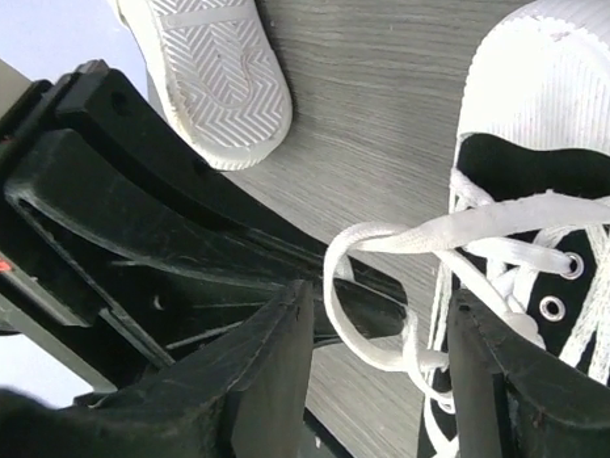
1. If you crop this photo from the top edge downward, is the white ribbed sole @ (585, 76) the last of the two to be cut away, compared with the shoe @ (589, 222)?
No
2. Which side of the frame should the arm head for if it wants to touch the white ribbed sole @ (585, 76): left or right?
Right
